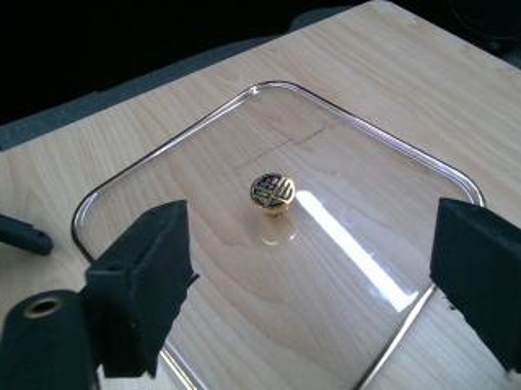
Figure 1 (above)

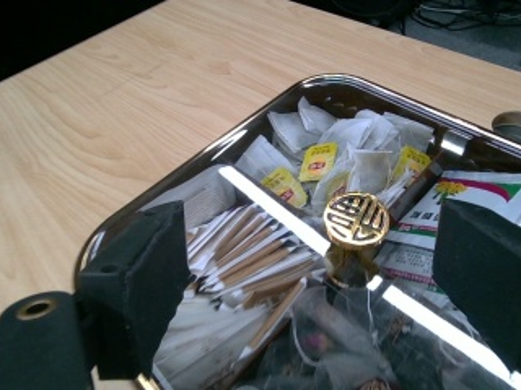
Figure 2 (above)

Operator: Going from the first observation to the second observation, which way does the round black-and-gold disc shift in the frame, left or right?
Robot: right
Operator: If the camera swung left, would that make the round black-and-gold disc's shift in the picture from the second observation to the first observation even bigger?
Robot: no
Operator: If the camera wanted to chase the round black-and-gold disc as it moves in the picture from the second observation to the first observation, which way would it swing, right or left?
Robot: left
